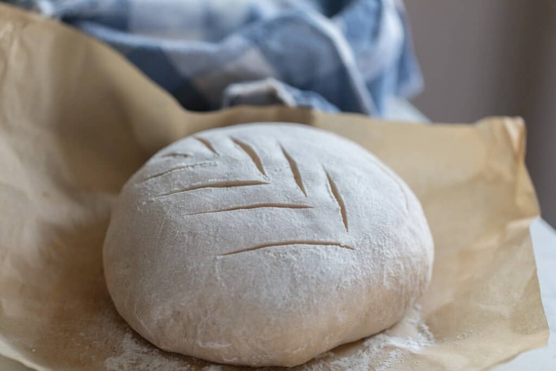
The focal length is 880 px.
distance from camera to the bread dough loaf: 55.0 cm
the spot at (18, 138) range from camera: 69.0 cm
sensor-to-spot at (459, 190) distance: 73.0 cm
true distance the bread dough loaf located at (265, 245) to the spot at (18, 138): 25.2 cm
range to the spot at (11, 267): 59.8 cm
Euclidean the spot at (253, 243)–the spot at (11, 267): 17.4 cm
